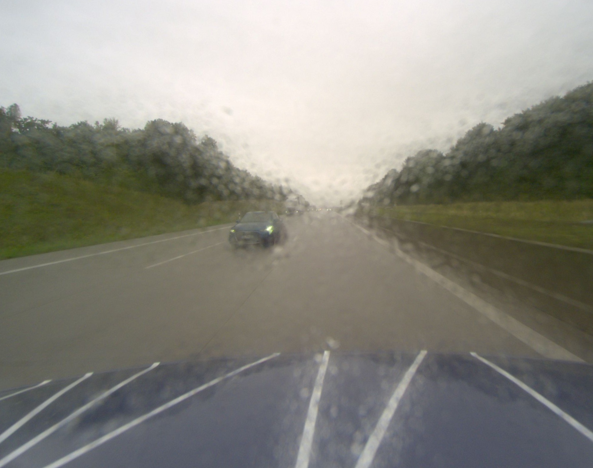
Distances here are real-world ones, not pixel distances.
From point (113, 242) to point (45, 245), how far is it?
137 inches

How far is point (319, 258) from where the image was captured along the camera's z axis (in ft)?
30.6

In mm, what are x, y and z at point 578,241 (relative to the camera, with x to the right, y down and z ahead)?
(5131, 157, 4649)

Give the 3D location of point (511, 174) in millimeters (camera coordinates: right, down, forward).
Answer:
(46738, -12676, 55784)

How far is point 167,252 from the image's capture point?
40.8ft

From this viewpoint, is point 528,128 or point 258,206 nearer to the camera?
point 528,128

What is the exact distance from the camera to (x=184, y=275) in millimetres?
7944

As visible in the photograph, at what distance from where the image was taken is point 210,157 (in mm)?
79201

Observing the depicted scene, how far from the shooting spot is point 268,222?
13.5m

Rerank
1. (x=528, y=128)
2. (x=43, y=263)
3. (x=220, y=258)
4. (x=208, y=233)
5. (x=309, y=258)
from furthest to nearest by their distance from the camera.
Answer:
(x=528, y=128), (x=208, y=233), (x=43, y=263), (x=220, y=258), (x=309, y=258)

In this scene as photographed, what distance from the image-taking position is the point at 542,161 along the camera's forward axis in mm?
49747

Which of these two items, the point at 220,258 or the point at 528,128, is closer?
the point at 220,258

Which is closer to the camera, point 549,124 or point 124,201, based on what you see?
point 124,201

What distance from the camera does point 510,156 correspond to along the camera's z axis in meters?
66.1

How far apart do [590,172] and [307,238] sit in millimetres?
50371

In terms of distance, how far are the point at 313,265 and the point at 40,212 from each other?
21157mm

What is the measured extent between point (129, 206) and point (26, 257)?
1787 cm

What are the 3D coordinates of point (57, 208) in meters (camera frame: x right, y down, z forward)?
(-16.30, -1.88, 21.66)

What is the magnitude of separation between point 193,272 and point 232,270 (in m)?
1.05

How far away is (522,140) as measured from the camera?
56.8 metres

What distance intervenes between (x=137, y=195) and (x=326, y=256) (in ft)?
105

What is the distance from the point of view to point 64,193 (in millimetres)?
25128

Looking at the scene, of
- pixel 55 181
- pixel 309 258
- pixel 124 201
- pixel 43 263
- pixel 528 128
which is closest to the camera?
pixel 309 258
